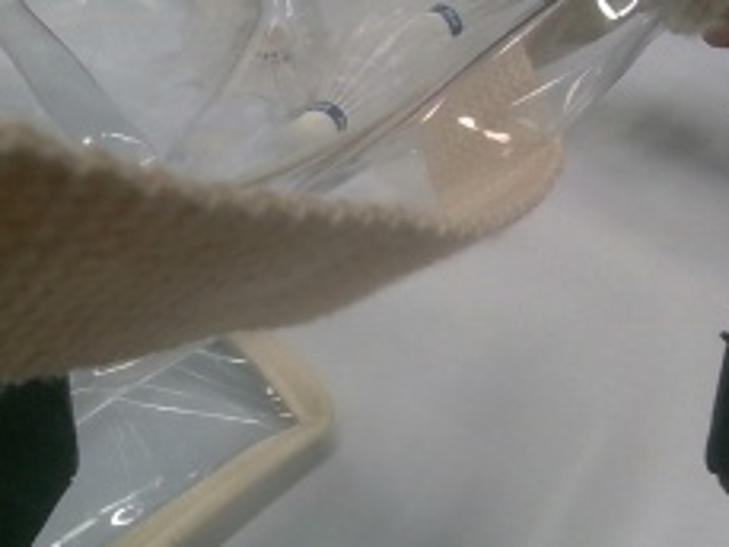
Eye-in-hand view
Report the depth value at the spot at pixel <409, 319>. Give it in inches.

8.9 inches.

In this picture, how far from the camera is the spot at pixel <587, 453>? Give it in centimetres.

20.0 centimetres.

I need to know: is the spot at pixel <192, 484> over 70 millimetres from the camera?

Yep.

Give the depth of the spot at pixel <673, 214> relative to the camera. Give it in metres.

0.320 metres.

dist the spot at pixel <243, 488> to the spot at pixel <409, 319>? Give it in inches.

3.5 inches.

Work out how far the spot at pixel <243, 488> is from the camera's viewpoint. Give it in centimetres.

15.4 centimetres.

